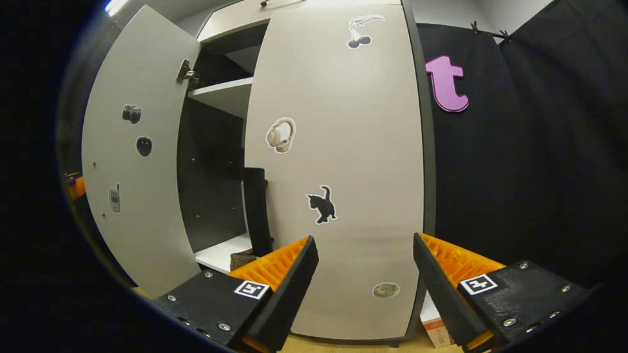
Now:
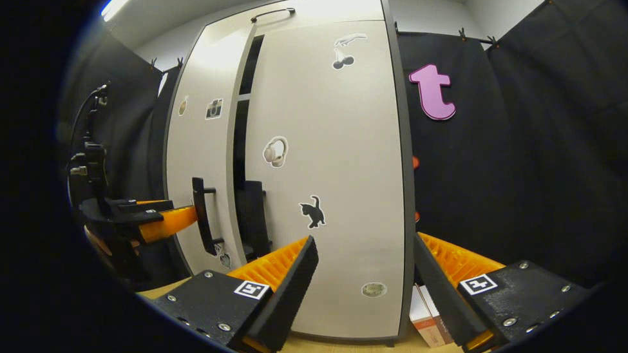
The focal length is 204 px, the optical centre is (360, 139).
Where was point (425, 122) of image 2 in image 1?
[439, 112]
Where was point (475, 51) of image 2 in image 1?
[487, 44]
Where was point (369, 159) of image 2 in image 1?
[387, 145]
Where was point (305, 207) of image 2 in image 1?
[313, 199]
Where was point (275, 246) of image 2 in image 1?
[278, 244]
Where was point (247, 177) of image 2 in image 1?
[247, 164]
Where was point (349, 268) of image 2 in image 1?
[360, 268]
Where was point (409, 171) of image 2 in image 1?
[430, 158]
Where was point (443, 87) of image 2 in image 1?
[456, 78]
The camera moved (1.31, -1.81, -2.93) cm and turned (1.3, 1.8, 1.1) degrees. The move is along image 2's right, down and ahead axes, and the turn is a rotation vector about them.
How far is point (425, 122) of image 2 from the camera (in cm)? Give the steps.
In image 1: (439, 112)
Lens distortion: small
With the camera's turn undone = (439, 112) rotated by (-1.3, -1.8, -1.1) degrees = (431, 116)
Disparity in x = 431 − 425 = 6 px, too small to triangulate
Depth by eye ≈ 69.1 cm
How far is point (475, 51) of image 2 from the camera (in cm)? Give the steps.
In image 1: (487, 44)
Lens distortion: too large to triangulate
Depth by eye ≈ 73.9 cm
